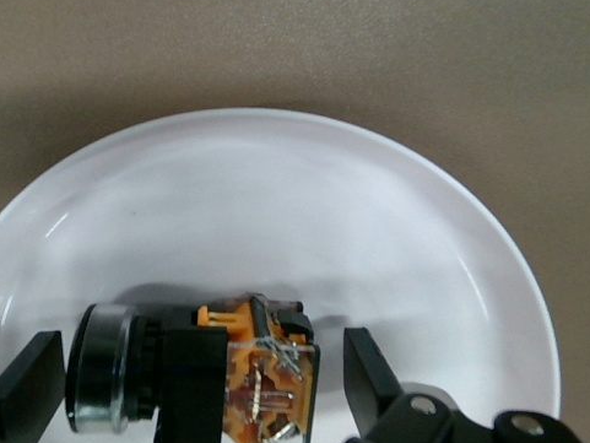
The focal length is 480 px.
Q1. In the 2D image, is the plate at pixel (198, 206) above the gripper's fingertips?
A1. yes

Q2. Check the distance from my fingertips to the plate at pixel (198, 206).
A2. 5.1 cm

